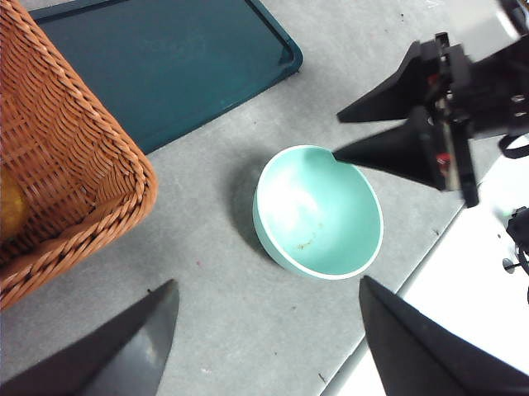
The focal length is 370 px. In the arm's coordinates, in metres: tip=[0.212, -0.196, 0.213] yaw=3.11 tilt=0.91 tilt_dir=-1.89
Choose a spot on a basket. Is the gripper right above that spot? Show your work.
Basket: pixel (88, 185)
Where the gripper would land: (185, 354)
Offset right in the picture ≈ -0.089 m
Offset up in the picture ≈ 0.114 m
Picture right, in the arm's axes = (cos(yaw), sin(yaw)) = (cos(3.11), sin(3.11)) = (-1.000, 0.032)
Picture up, in the arm's axes = (-sin(yaw), cos(yaw)) = (-0.032, -1.000)
Move = offset right × picture right + offset up × picture up = -0.089 × (-1.000, 0.032) + 0.114 × (-0.032, -1.000) = (0.085, -0.117) m
Goal = tip + move = (0.212, -0.196) + (0.085, -0.117) = (0.297, -0.313) m
Distance to move = √(0.085² + (-0.117)²) = 0.145 m
Lined up (within 0.02 m)? 0.145 ≥ 0.02, so no
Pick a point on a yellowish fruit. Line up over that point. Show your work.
Yellowish fruit: pixel (13, 205)
Where the gripper would land: (185, 354)
Offset right in the picture ≈ -0.125 m
Offset up in the picture ≈ 0.079 m
Picture right, in the arm's axes = (cos(yaw), sin(yaw)) = (cos(3.11), sin(3.11)) = (-1.000, 0.032)
Picture up, in the arm's axes = (-sin(yaw), cos(yaw)) = (-0.032, -1.000)
Move = offset right × picture right + offset up × picture up = -0.125 × (-1.000, 0.032) + 0.079 × (-0.032, -1.000) = (0.122, -0.083) m
Goal = tip + move = (0.212, -0.196) + (0.122, -0.083) = (0.334, -0.279) m
Distance to move = √(0.122² + (-0.083)²) = 0.148 m
Lined up before moving (within 0.02 m)? 0.148 ≥ 0.02, so no
